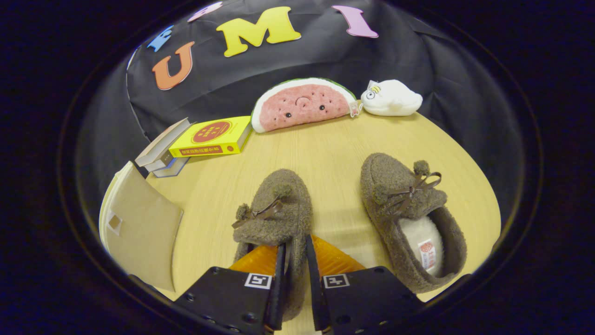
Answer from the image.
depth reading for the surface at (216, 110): 0.615 m
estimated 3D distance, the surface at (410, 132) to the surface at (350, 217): 0.345 m
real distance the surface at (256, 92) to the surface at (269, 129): 0.338 m
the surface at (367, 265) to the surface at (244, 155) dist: 0.372 m
